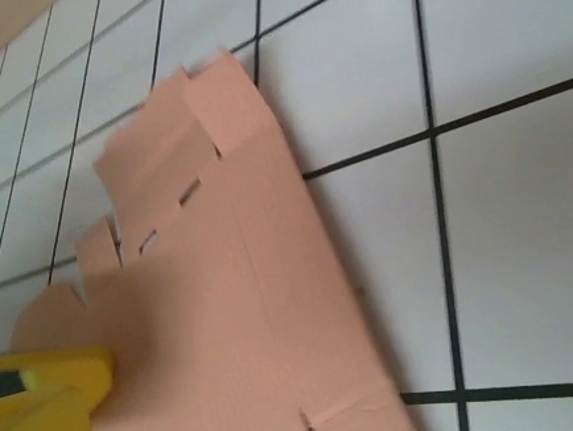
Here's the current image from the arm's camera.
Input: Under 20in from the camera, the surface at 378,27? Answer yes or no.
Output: Yes
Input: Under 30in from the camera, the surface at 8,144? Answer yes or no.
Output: Yes
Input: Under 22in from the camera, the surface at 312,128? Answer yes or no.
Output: Yes
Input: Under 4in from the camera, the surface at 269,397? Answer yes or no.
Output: No
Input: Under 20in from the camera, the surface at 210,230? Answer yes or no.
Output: Yes
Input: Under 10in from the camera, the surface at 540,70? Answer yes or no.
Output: Yes
